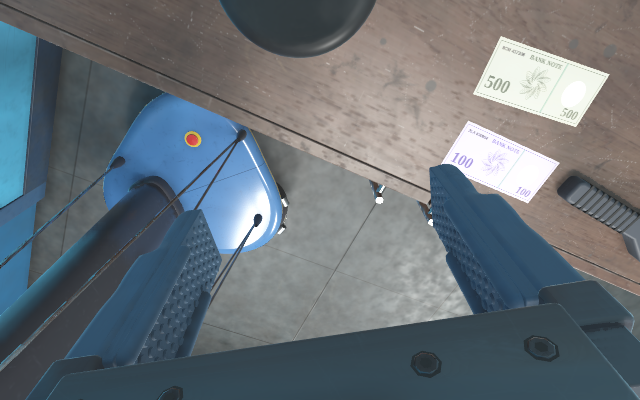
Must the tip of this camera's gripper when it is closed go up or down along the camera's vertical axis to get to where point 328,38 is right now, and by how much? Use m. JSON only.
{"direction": "up", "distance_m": 0.073}

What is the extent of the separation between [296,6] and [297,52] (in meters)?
0.017

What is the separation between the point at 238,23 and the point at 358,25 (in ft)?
0.160

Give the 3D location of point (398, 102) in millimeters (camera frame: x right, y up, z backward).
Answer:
(92, 115, -420)

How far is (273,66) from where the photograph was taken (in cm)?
40.0

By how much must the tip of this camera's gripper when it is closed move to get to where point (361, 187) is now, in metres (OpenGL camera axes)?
(0.165, 0.057, -1.262)

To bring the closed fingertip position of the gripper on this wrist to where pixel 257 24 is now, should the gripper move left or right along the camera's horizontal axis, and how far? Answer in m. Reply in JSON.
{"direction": "left", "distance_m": 0.024}

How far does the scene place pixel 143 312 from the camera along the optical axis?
0.323 feet

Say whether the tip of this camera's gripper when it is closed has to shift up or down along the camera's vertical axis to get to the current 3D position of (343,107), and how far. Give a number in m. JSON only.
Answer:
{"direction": "up", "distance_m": 0.116}

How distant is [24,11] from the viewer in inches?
14.63

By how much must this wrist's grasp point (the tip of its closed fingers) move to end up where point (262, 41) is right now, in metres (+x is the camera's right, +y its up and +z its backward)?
(-0.023, 0.072, 0.006)

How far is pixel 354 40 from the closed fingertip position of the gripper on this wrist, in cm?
29.9

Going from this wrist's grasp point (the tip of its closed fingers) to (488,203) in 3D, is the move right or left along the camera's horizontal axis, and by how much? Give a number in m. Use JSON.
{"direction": "right", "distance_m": 0.052}

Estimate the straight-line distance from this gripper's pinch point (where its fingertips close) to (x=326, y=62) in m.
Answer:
0.293

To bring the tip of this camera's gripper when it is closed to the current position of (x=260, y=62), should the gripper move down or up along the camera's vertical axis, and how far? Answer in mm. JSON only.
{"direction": "up", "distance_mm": 160}

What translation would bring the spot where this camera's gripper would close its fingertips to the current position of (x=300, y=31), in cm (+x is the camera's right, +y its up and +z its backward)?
(-0.7, 7.5, 0.9)

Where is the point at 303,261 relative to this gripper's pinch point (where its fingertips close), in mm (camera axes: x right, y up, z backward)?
(-73, -266, -1429)

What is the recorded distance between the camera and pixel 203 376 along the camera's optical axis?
0.063 meters

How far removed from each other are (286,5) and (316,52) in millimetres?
21

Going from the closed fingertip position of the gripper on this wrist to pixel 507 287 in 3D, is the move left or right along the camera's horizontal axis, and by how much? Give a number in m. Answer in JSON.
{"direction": "right", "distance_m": 0.043}
